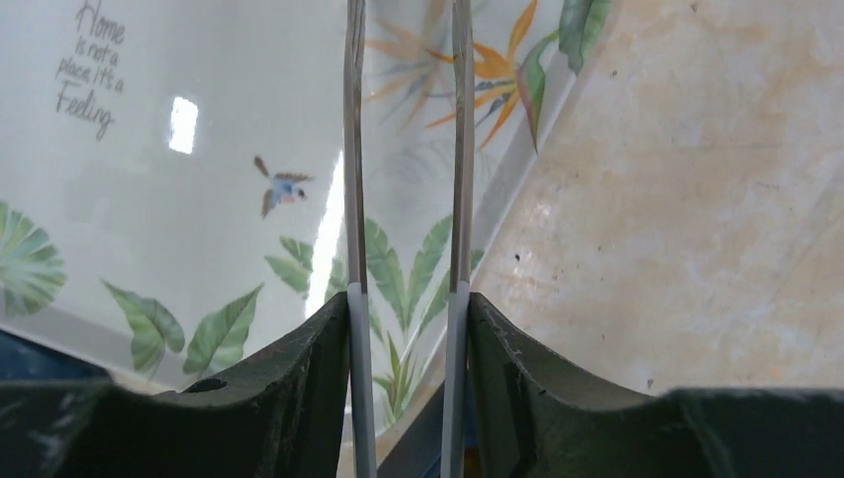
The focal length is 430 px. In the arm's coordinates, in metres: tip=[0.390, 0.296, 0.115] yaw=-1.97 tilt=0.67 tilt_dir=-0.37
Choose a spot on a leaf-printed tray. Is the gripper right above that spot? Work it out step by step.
Leaf-printed tray: at (174, 241)
Spot straight below the gripper: (417, 248)
Error right in the picture: about -0.132 m
Error up in the picture: about 0.004 m
Picture right, in the arm's axes = (cos(yaw), sin(yaw)) = (cos(-1.97), sin(-1.97)) = (-0.389, -0.921)
Picture up, in the arm's axes = (-sin(yaw), cos(yaw)) = (0.921, -0.389)
Move = error right * picture right + error up * picture up = -0.132 * (-0.389, -0.921) + 0.004 * (0.921, -0.389) = (0.055, 0.120) m
Goal = tip + move = (0.390, 0.296) + (0.055, 0.120) = (0.445, 0.416) m
Distance to move = sqrt(0.055^2 + 0.120^2) = 0.132 m
Lined up (within 0.02 m)? 0.132 >= 0.02, so no
